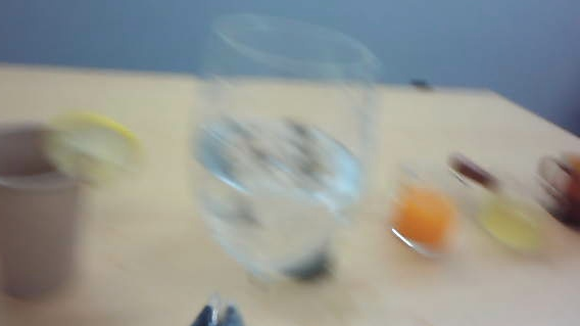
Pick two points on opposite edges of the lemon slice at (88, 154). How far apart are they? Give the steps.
Physical span ≈ 4.1 cm
Opposite edges: (77, 178), (107, 117)
Span in pixels = √((107 - 77)² + (178 - 117)²) = 68 px
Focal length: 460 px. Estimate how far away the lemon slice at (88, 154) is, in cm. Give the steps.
Distance = focal length × physical span / span in pixels = 460 × 4.1 / 68 = 27.7 cm
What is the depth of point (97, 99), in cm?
60.2
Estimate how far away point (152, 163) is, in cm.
48.3
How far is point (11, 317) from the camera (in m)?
0.29
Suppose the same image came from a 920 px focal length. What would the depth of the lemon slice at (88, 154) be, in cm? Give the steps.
Distance = focal length × physical span / span in pixels = 920 × 4.1 / 68 = 55.5 cm
